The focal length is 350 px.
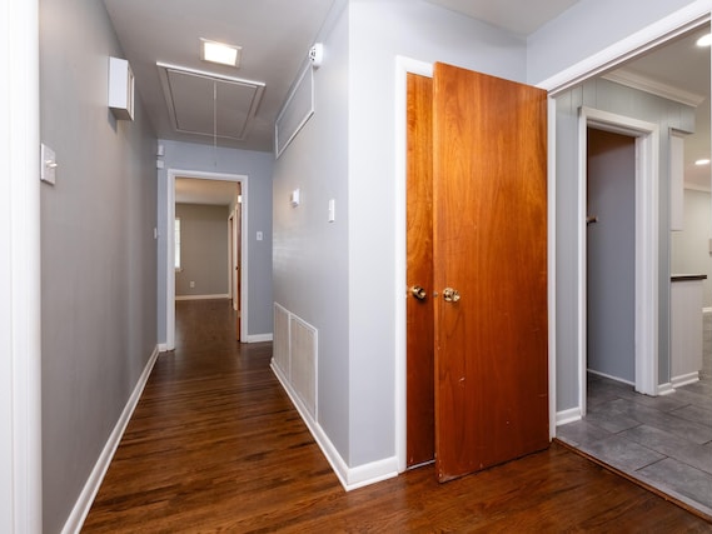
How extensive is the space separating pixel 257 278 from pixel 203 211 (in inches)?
215

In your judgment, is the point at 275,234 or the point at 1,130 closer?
the point at 1,130

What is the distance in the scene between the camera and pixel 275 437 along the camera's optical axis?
2.16 m

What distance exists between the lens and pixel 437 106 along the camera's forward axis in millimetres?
1624

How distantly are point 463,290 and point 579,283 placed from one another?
1.05 meters

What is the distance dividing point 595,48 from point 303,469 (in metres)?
2.57

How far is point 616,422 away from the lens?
2227mm

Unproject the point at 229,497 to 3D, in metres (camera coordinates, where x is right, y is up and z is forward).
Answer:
(-0.57, -1.05, 1.62)

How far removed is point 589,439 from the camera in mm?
2014

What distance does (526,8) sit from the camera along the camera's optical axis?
1.83 m

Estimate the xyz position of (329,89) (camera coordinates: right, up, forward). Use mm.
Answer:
(-137, 946, 1879)

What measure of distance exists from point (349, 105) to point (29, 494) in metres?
1.80

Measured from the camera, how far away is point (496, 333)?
1.80 metres

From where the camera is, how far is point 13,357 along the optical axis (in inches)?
41.0

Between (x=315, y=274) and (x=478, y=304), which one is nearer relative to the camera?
(x=478, y=304)

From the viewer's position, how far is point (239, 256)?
4589mm

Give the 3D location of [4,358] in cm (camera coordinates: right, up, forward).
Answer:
(-100, -26, 103)

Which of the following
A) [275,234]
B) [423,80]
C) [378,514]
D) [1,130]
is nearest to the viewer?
[1,130]

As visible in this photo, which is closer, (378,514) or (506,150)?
(378,514)

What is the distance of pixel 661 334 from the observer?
268cm

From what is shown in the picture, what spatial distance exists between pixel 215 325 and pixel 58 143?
468 cm

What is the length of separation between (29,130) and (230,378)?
2.58 m

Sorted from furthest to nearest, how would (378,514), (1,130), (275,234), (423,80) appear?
(275,234), (423,80), (378,514), (1,130)
